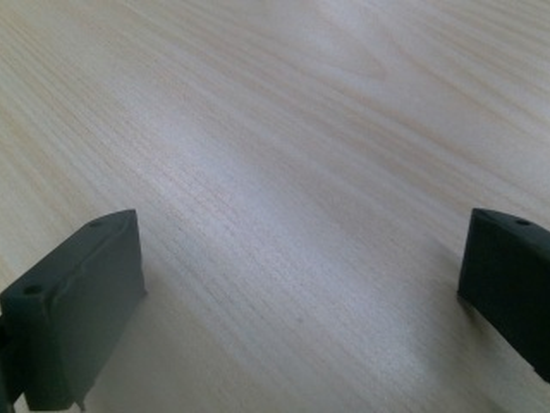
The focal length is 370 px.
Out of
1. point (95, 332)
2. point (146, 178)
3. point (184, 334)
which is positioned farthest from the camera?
point (146, 178)

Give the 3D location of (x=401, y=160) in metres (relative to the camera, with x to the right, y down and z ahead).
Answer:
(0.040, -0.015, 0.120)

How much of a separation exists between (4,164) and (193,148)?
0.202 ft

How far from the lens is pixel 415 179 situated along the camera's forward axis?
116mm

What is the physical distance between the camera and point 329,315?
0.097m

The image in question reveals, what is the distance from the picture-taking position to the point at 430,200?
113mm

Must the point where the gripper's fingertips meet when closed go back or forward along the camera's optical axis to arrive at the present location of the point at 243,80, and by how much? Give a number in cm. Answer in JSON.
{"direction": "forward", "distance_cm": 2.4}

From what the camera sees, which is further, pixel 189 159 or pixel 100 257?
pixel 189 159

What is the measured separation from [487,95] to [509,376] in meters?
0.092

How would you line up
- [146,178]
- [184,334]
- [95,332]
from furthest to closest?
[146,178] → [184,334] → [95,332]

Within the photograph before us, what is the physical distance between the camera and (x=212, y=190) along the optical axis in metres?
0.115

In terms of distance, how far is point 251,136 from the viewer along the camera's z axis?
12.4 centimetres

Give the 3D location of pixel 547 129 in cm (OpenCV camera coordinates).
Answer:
(9.1, -2.6, 12.6)

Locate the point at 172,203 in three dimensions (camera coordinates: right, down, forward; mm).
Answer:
(-31, -1, 112)

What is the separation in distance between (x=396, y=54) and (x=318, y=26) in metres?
0.033

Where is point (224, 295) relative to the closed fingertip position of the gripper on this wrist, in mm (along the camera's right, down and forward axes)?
(-20, 17, -13)

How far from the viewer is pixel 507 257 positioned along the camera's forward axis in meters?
0.075

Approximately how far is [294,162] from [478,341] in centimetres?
7.0

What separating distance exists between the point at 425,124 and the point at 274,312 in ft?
0.264

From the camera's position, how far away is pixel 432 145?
0.123 m

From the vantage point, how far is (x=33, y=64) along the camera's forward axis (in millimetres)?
141

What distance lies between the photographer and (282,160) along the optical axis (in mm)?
120

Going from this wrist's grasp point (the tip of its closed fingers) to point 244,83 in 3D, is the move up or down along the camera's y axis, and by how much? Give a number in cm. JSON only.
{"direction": "up", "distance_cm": 5.1}

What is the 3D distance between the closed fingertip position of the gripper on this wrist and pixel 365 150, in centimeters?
3.5

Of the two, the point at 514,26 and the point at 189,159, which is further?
the point at 514,26

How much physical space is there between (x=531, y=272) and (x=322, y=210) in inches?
2.15

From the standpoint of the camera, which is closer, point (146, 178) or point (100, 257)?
point (100, 257)
